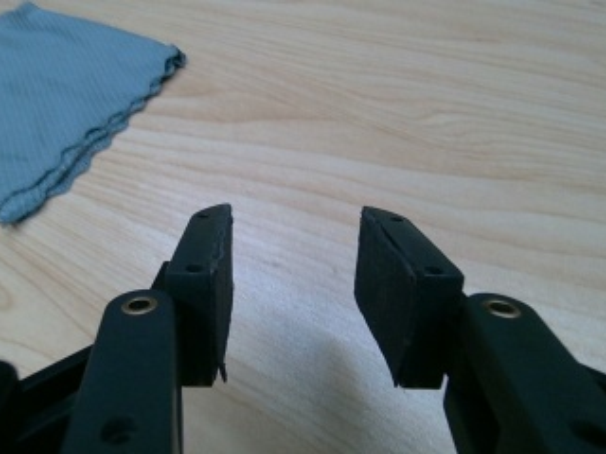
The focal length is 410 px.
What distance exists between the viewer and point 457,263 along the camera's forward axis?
14.4cm

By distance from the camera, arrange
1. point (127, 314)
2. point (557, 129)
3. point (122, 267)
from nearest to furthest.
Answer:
point (127, 314), point (122, 267), point (557, 129)

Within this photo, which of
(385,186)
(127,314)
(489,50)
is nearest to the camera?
(127,314)

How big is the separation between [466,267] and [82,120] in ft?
0.565

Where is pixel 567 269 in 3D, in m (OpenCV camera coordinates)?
(0.086, 0.014, 0.144)

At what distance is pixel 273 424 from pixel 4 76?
8.59 inches

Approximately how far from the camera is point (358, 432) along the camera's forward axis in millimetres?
111

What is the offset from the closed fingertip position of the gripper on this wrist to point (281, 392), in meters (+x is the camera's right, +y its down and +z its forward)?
(-0.004, 0.041, 0.004)

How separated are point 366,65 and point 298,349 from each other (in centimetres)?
15.1

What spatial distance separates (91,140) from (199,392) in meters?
0.120

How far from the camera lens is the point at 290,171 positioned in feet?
0.548

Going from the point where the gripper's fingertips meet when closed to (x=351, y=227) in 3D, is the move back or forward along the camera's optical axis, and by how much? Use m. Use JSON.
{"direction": "forward", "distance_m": 0.039}

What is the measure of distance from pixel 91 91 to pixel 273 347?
15.7cm

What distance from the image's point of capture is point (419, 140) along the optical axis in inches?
7.06

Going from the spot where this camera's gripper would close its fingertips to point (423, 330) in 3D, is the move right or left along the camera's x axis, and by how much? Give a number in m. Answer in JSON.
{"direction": "right", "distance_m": 0.024}

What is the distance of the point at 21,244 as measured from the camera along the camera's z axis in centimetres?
14.2

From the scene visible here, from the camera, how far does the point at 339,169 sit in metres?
0.168

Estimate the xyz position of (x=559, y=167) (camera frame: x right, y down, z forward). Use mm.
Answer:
(101, -24, 172)

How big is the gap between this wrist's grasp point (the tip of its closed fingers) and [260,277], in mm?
30

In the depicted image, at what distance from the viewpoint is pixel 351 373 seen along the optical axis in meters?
0.121

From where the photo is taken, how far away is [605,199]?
16.3 cm

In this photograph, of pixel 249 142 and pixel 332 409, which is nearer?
pixel 332 409

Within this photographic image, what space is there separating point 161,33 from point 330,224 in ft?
0.536

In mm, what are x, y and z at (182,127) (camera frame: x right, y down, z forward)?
(-54, -45, 181)

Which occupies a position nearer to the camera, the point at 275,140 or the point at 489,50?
the point at 275,140

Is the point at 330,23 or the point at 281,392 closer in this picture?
the point at 281,392

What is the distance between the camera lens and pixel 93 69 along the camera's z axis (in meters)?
0.204
